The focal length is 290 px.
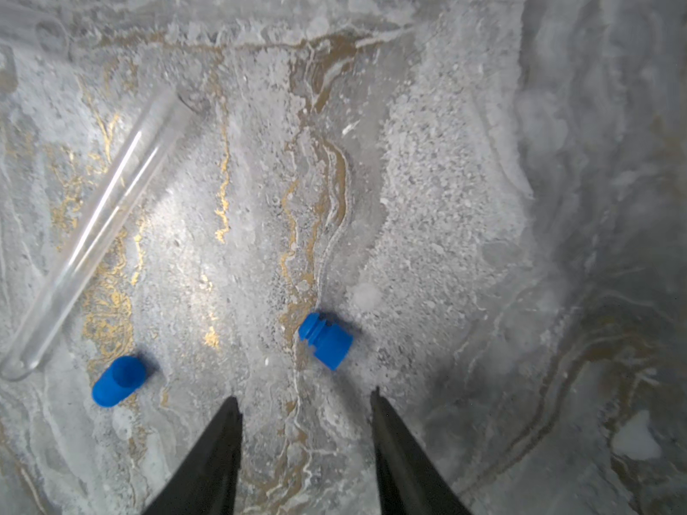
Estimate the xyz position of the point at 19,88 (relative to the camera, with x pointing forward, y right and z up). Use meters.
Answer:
(0.109, -0.143, 0.070)

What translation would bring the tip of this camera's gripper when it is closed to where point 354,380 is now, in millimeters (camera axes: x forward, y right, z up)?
(38, 15, -3)

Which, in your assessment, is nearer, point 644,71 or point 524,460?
point 644,71

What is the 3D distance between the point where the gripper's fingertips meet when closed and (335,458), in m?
0.06

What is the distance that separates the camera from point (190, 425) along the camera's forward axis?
135 mm

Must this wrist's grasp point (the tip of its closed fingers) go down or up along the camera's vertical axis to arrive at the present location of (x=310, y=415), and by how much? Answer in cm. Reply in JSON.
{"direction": "down", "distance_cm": 2.0}

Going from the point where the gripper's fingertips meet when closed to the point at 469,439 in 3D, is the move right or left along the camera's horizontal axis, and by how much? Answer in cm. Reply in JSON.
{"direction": "right", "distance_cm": 6.6}

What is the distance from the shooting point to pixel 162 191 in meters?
0.12

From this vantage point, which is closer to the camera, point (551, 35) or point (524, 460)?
point (551, 35)

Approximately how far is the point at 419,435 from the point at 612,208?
0.12 meters

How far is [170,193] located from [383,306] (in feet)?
0.34

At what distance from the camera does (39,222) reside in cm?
11.8

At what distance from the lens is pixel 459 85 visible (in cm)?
11.7

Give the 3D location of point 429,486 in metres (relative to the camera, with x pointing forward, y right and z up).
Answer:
(0.064, 0.017, -0.045)

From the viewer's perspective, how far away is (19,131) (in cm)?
11.2

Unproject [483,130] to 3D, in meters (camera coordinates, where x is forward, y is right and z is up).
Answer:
(0.120, 0.054, 0.047)

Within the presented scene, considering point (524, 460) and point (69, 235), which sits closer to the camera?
point (69, 235)

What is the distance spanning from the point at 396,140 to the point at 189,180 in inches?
3.50

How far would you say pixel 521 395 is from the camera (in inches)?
5.36

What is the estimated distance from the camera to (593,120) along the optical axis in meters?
0.12

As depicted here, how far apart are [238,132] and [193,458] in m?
0.11

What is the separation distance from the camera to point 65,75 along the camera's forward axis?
0.11 m

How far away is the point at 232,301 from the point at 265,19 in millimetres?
110

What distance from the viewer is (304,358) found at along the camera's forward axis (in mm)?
131

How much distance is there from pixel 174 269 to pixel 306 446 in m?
0.10
